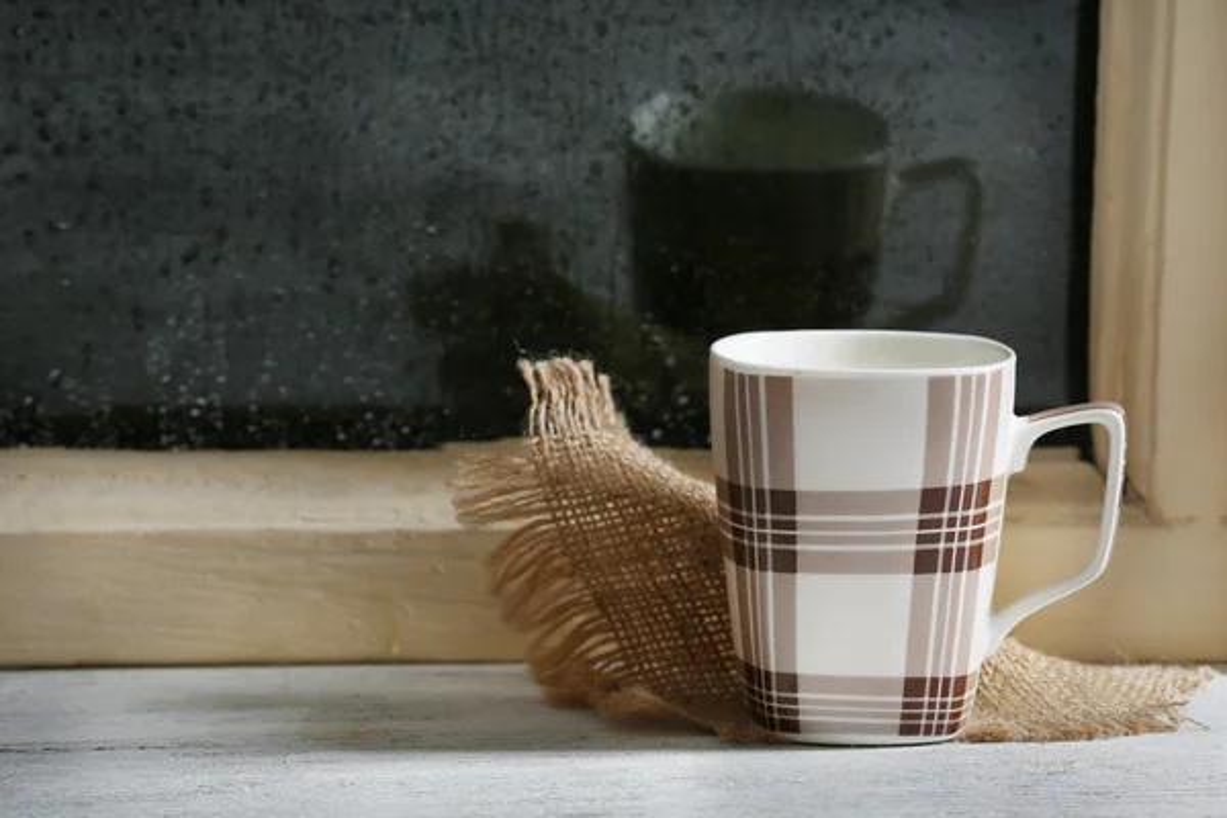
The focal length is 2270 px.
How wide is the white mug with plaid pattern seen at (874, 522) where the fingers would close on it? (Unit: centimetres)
10.7cm.
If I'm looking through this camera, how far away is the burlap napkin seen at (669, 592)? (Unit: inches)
25.5in.
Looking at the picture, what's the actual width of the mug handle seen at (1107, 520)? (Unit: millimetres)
31mm.
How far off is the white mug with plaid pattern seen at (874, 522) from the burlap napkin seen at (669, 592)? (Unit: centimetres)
8.2cm.
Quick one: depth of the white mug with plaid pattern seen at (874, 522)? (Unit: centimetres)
58.9cm.
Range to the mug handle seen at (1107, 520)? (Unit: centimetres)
62.2cm.
